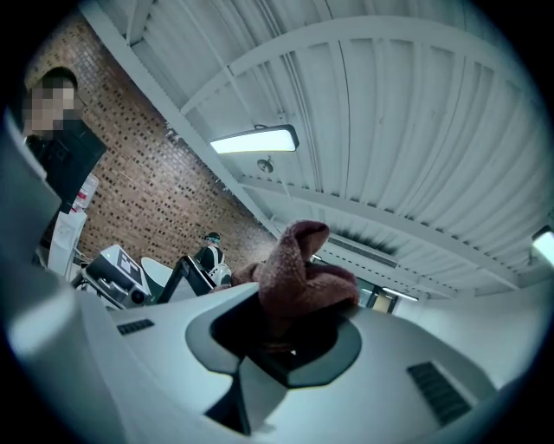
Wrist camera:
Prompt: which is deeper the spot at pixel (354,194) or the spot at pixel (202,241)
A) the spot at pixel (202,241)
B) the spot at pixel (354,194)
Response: A)

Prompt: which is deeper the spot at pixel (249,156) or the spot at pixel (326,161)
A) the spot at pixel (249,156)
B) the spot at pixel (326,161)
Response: A)

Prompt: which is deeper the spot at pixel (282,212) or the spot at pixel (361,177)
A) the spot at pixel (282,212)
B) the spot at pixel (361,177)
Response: A)

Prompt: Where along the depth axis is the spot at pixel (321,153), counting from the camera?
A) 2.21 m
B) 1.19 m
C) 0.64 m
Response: B)

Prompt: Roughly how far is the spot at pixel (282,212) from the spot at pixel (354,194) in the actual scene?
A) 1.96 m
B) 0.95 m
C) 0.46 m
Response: A)

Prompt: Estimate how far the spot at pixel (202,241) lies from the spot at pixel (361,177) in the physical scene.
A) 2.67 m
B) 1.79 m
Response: A)

